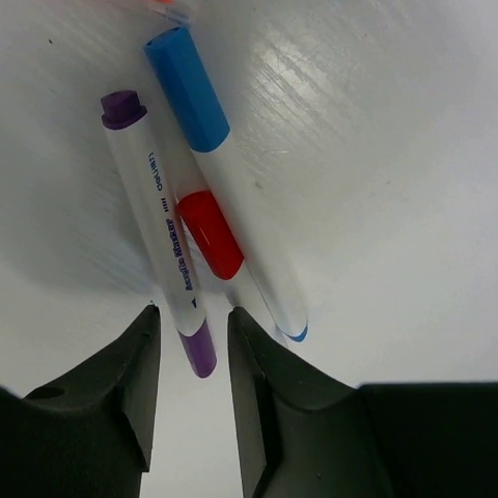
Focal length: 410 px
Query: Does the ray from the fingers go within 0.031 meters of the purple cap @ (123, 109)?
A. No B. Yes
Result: A.
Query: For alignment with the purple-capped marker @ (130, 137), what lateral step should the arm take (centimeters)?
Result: left: 1.6 centimeters
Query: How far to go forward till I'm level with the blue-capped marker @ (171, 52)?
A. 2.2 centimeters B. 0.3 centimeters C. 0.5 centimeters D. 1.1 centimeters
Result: A.
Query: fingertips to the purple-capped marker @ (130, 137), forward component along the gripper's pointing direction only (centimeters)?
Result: 1.5 centimeters
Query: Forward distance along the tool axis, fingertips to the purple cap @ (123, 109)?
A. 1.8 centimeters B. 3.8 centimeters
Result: A.
